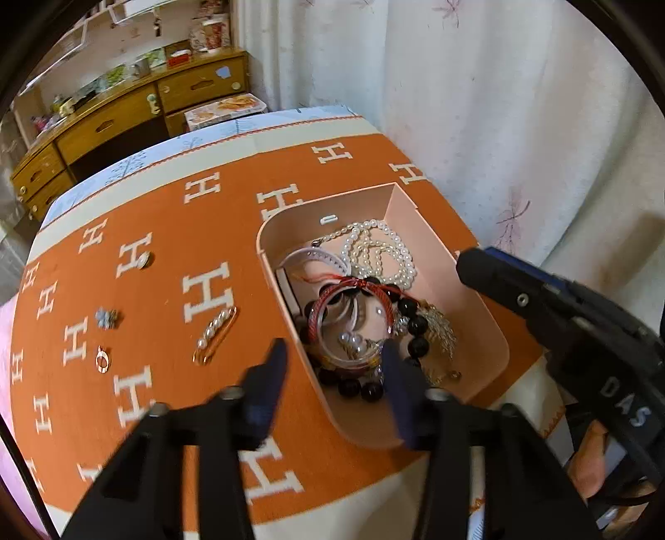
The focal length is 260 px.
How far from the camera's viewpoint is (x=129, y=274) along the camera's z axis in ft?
0.656

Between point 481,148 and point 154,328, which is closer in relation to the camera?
point 154,328

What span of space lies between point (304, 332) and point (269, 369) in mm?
70

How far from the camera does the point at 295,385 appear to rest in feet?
0.552

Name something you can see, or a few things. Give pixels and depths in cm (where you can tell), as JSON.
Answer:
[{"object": "orange cloth", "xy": [165, 233], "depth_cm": 22.8}, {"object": "pink box", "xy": [420, 233], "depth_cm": 20.3}, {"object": "small ring", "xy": [102, 358]}, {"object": "white pearl necklace", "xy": [387, 249]}, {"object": "red bangle", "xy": [354, 312]}, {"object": "pearl hair clip", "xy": [216, 337], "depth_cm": 18.0}]

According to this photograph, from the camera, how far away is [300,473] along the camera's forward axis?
0.136 m

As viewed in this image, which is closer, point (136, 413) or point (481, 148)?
point (136, 413)

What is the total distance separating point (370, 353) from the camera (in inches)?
6.77

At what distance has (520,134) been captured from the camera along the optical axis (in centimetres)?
17.5

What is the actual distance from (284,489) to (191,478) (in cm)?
7.0

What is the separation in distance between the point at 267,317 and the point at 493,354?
0.174 meters

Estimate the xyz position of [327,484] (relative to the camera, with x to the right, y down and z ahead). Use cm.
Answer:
(-0.3, 13.7, 13.3)

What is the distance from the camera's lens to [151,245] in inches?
8.64

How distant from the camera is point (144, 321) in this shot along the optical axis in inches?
7.05

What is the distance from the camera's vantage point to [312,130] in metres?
0.344

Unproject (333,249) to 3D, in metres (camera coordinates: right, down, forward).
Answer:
(0.002, -0.029, 0.225)

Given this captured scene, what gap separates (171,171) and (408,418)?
0.384 metres

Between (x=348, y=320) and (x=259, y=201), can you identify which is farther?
(x=259, y=201)
